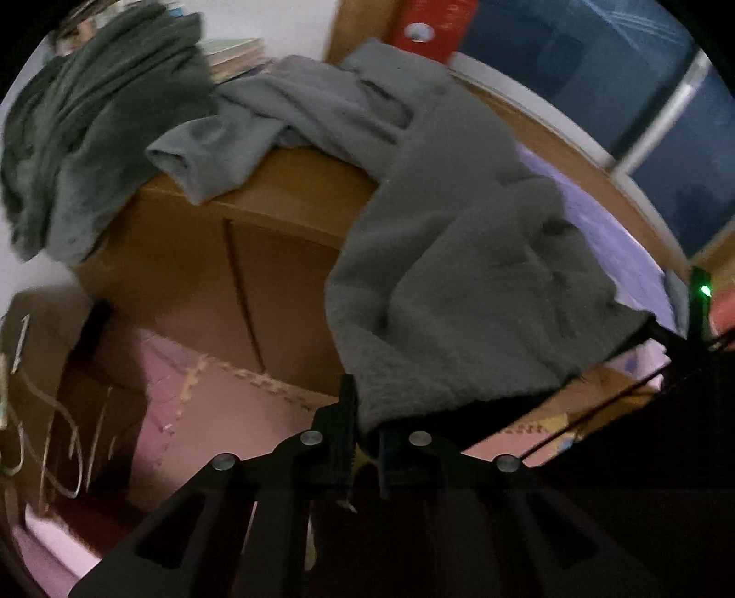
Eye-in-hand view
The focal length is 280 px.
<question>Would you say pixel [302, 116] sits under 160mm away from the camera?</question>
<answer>no</answer>
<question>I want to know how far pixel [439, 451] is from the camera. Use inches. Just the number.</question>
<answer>2.8</answer>
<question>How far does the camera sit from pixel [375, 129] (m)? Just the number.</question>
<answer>0.270</answer>
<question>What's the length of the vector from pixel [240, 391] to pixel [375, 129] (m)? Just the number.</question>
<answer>0.848</answer>
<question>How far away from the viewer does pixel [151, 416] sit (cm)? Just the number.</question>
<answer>70.6</answer>
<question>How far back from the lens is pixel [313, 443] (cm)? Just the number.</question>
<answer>7.5</answer>
